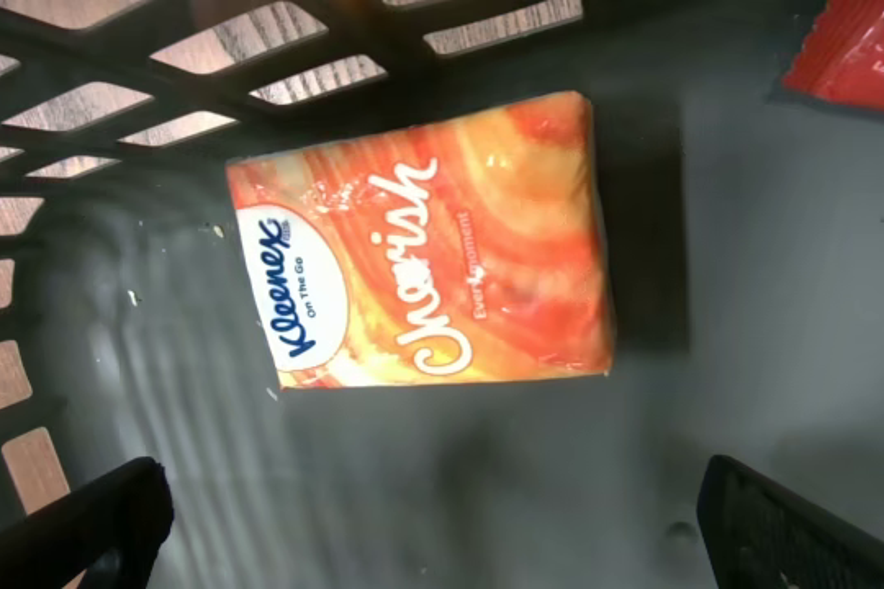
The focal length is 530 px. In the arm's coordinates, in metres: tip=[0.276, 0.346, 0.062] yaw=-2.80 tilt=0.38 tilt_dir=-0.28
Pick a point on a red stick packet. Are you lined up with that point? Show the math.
Red stick packet: at (876, 62)
Spot straight below the gripper: (481, 394)
Error right in the picture ≈ 0.065 m
Error up in the picture ≈ 0.072 m
Picture right, in the arm's axes = (cos(yaw), sin(yaw)) = (cos(-2.80), sin(-2.80)) = (-0.942, -0.335)
Picture up, in the arm's axes = (-sin(yaw), cos(yaw)) = (0.335, -0.942)
Move = error right × picture right + error up × picture up = 0.065 × (-0.942, -0.335) + 0.072 × (0.335, -0.942) = (-0.037, -0.090) m
Target = tip + move = (0.276, 0.346) + (-0.037, -0.090) = (0.239, 0.256) m
Distance to move = √((-0.037)² + (-0.090)²) = 0.097 m
Lined up (within 0.02 m)? 0.097 ≥ 0.02, so no
